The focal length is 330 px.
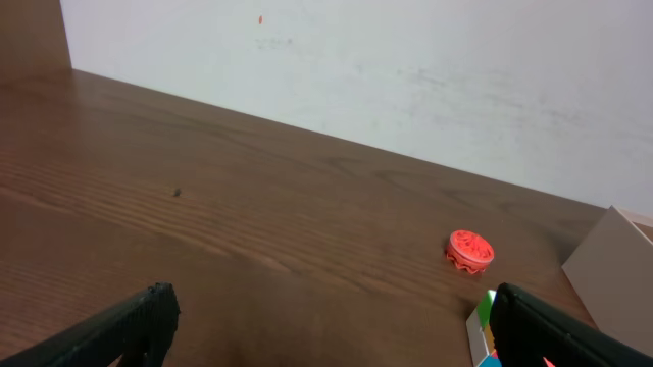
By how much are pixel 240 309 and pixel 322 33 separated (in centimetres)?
43.0

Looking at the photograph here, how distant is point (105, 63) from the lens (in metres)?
0.600

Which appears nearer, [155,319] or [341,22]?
[155,319]

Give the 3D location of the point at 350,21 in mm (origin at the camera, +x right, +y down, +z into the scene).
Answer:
(33, -252, 512)

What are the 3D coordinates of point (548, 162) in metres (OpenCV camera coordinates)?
(0.392, -0.039, 0.588)

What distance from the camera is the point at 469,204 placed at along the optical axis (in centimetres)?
51.8

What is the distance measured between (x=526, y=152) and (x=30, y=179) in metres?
0.712

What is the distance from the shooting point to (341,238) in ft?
1.258

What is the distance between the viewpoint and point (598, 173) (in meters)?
0.587

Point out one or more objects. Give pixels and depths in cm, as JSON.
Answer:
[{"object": "multicoloured cube", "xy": [481, 325], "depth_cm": 28.6}, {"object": "orange round toy", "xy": [469, 251], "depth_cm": 37.7}, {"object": "container", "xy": [612, 266], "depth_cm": 35.0}]

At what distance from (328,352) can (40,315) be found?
21.4cm

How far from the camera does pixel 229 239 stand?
0.344m

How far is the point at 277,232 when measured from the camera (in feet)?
1.208

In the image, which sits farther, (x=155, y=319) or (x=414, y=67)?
(x=414, y=67)

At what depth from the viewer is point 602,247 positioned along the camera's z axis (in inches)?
14.59

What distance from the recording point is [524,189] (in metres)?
0.613

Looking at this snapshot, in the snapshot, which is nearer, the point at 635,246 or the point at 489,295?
the point at 489,295

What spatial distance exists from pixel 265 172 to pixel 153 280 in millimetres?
216
